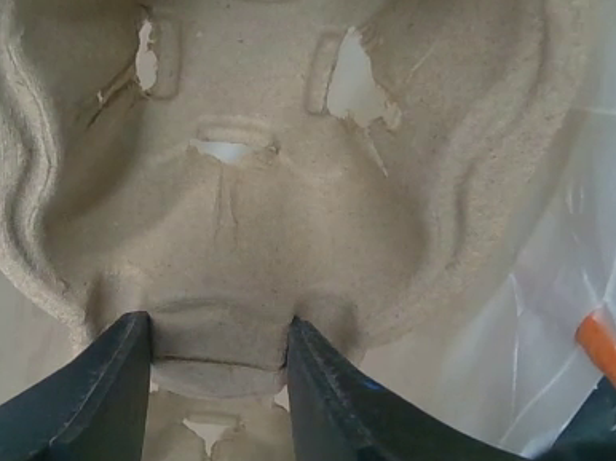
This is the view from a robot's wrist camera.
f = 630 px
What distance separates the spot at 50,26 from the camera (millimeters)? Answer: 108 mm or so.
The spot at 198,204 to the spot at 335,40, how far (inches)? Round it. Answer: Around 2 in, point to point.
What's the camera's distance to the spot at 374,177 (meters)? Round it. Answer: 0.15 m or so.
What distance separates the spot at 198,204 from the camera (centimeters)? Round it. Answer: Roughly 15 cm.
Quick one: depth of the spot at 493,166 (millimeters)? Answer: It's roughly 124 mm from the lens.
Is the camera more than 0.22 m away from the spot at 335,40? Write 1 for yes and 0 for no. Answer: 0
